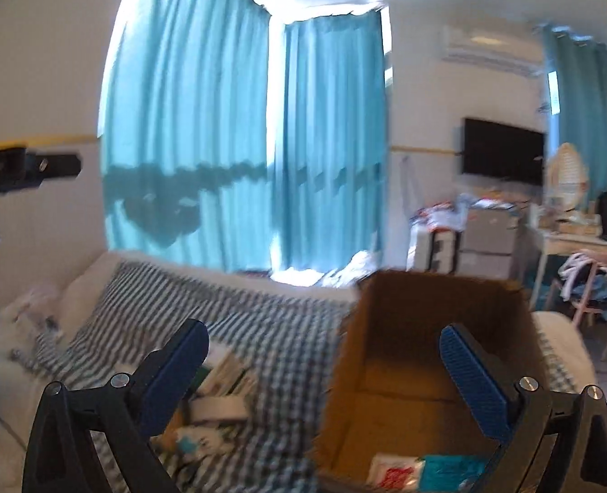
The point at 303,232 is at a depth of 243 cm.
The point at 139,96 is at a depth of 92 cm.
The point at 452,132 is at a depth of 173 cm.
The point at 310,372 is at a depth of 40 cm.
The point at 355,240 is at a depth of 228 cm.
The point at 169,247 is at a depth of 122 cm.
